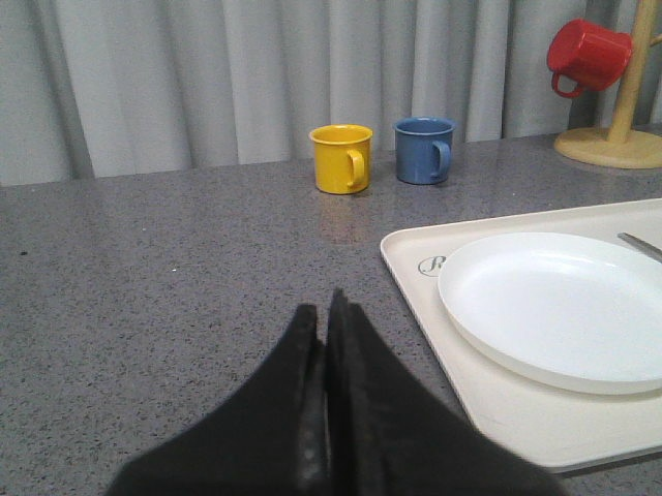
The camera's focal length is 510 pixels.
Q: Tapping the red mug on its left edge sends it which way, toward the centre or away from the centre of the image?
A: away from the centre
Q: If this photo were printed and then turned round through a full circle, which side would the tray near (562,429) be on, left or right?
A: right
